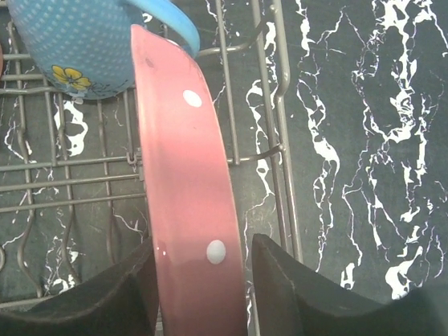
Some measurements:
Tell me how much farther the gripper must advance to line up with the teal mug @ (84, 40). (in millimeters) around 115 millimeters
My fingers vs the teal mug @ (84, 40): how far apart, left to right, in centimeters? left: 7.0 centimeters
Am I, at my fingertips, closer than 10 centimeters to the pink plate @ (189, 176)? yes
